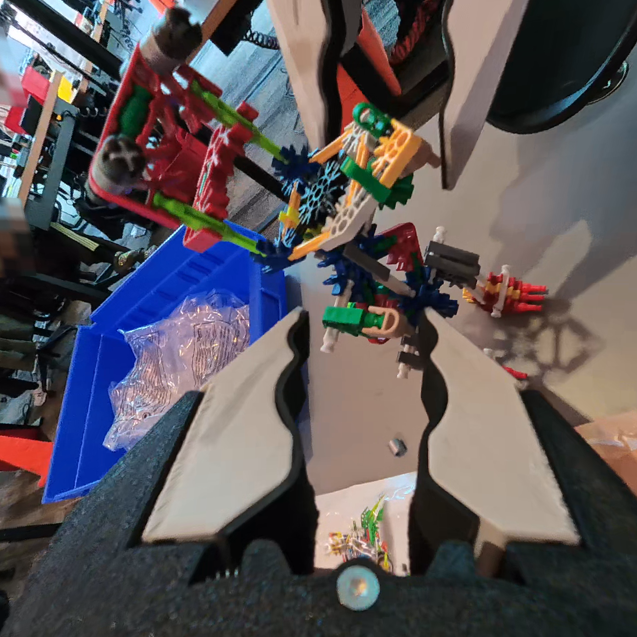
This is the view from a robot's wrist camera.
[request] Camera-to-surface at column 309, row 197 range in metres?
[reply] 0.136 m.
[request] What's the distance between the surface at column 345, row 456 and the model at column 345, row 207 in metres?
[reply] 0.220 m.
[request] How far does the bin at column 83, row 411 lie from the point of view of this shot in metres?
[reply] 0.471 m.
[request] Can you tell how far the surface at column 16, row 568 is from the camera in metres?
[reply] 3.000 m.
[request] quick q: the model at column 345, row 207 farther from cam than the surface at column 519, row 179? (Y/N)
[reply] N.
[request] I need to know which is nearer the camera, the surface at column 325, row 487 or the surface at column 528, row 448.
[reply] The surface at column 528, row 448.
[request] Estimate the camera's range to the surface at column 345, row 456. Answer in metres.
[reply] 0.281 m.
